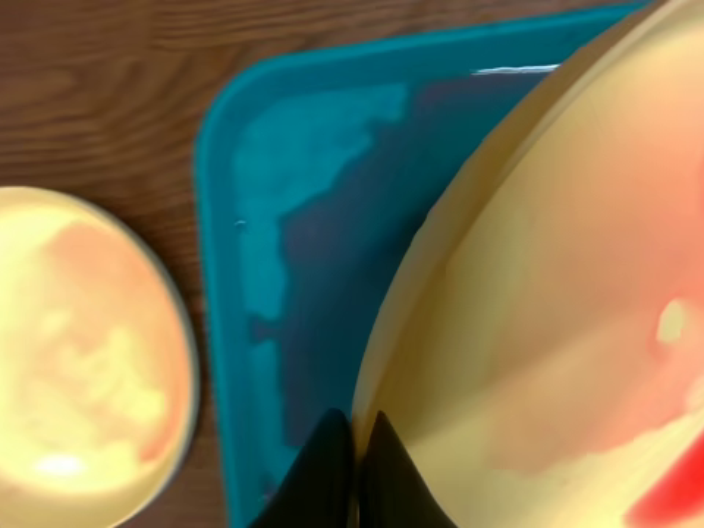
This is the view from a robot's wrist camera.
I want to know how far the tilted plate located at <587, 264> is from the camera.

~10.2 centimetres

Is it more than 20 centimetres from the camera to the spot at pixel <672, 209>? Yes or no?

No

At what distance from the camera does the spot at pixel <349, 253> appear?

~22.8 centimetres

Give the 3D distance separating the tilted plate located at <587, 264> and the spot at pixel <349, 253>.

~13.6 centimetres

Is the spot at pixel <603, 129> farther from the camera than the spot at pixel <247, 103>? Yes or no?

No

